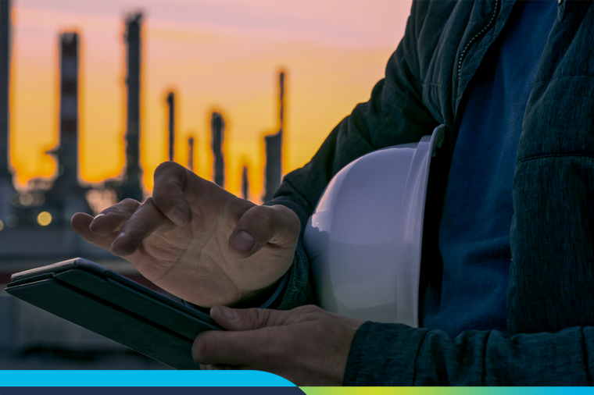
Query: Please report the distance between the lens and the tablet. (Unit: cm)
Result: 78.6
